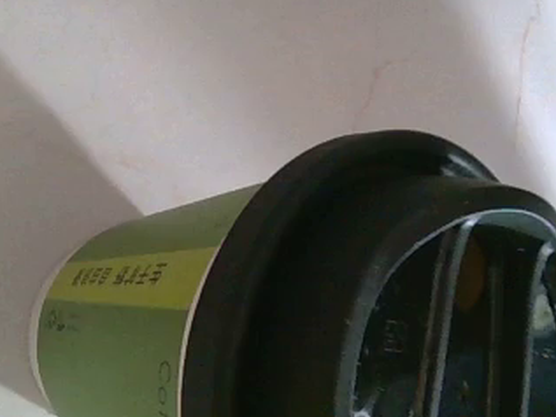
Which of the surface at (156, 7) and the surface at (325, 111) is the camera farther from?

Farther: the surface at (325, 111)

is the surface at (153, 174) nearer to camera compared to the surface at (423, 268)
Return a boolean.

False

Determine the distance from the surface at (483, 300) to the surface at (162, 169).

They're about 123mm apart.

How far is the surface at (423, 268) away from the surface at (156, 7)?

It comes to 147mm.

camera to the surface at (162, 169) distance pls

Depth: 215mm.

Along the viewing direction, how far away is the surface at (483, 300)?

I'd estimate 119mm.

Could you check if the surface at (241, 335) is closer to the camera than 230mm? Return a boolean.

True

